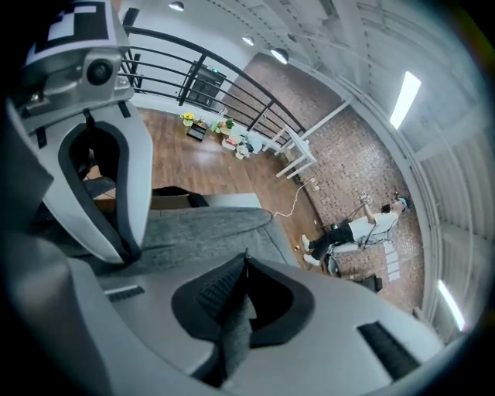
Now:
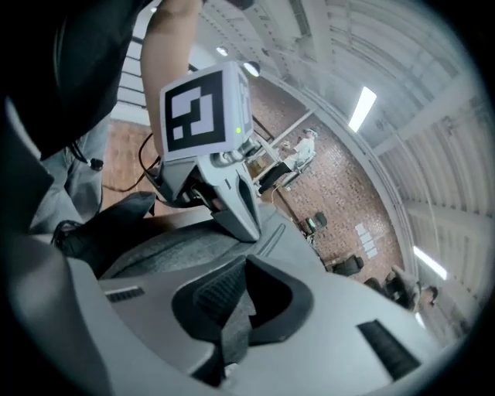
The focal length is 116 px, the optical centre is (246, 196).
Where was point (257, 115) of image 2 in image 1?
[288, 105]
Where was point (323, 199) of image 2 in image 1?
[354, 204]
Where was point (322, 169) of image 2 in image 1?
[356, 170]
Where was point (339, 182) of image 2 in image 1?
[374, 187]
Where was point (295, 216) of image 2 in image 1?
[320, 219]
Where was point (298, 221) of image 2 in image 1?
[322, 225]
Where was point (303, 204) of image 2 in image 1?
[331, 207]
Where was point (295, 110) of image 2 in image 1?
[329, 100]
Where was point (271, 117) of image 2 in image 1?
[303, 108]
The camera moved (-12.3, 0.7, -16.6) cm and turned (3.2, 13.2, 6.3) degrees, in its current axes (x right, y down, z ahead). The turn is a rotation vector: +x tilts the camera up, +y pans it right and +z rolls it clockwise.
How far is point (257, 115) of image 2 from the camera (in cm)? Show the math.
In image 1: (288, 105)
Lens distortion: too large to triangulate
Depth by eye ≈ 364.4 cm
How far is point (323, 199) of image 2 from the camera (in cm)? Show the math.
In image 1: (354, 204)
Lens distortion: too large to triangulate
Depth by eye ≈ 283.9 cm
